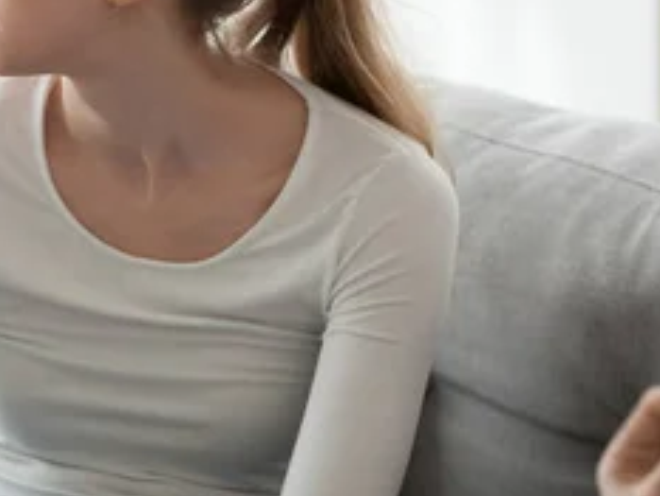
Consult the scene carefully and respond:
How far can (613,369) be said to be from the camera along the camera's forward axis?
6.73ft

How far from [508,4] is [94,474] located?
6.16 ft

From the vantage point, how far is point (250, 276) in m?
2.05

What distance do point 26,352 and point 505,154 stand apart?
19.4 inches

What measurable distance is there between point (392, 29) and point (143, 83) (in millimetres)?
250

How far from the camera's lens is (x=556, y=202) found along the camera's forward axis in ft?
7.14

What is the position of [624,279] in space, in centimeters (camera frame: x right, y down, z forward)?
(25, 3, 206)

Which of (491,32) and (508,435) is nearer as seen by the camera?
(508,435)

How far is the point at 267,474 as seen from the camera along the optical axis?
6.86 ft

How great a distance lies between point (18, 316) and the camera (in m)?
2.09

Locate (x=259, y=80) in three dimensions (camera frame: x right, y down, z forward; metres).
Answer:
(-0.06, -0.14, 2.13)

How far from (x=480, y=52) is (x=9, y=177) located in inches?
71.0

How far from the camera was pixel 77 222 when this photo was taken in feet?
6.81

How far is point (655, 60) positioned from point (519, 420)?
137 centimetres

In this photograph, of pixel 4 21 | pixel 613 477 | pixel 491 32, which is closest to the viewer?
pixel 613 477

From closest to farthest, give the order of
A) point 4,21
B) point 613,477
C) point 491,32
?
1. point 613,477
2. point 4,21
3. point 491,32

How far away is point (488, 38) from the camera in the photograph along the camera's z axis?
380cm

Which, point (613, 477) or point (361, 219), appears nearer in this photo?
point (613, 477)

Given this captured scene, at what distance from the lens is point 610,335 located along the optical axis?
2.06 metres

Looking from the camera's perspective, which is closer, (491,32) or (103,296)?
(103,296)

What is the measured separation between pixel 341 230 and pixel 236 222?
0.10 m

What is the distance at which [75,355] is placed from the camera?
2076 mm

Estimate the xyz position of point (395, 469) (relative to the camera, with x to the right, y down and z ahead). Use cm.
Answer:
(5, 18, 198)
